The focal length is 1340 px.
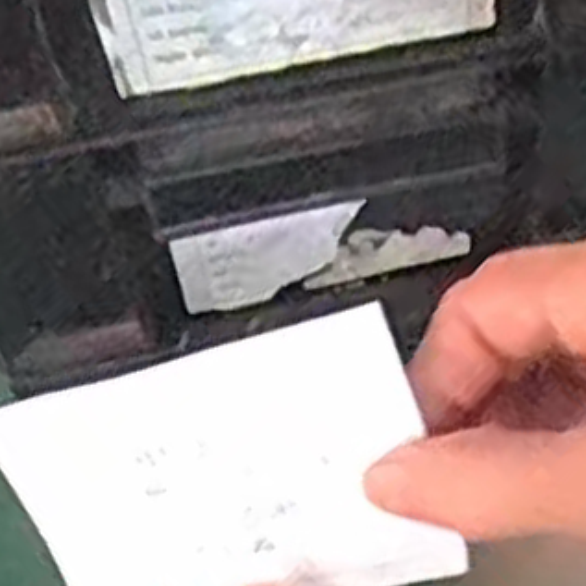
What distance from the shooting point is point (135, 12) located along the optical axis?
1.150ft

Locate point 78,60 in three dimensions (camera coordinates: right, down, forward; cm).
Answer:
(-5.7, -6.2, 36.1)

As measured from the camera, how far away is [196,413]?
28.9 cm

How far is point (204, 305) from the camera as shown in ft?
1.52

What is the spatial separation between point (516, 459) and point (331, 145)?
17.0 cm

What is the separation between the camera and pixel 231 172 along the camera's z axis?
396 mm

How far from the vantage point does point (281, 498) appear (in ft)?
0.94

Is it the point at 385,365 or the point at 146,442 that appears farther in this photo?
the point at 146,442

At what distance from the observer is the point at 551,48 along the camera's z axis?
1.271 feet

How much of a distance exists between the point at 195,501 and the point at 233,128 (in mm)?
130

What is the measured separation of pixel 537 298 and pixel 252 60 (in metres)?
0.14

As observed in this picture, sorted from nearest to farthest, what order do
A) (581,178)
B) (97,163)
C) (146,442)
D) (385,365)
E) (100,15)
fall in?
1. (385,365)
2. (146,442)
3. (100,15)
4. (97,163)
5. (581,178)

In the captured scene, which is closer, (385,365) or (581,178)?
(385,365)

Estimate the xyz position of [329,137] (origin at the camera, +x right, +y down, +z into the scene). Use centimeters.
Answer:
(1.1, -4.5, 39.5)

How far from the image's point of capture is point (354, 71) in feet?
1.25

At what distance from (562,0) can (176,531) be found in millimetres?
184

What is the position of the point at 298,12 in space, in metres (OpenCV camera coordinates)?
(0.002, -0.075, 0.360)

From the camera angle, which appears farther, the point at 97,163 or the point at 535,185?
the point at 535,185

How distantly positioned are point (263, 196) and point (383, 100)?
1.81 inches

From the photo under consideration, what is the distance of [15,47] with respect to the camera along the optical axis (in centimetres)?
35.2

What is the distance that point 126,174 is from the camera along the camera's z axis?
1.283ft

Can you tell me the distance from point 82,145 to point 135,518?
4.74 inches

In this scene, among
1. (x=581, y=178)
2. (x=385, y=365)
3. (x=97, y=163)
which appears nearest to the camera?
(x=385, y=365)
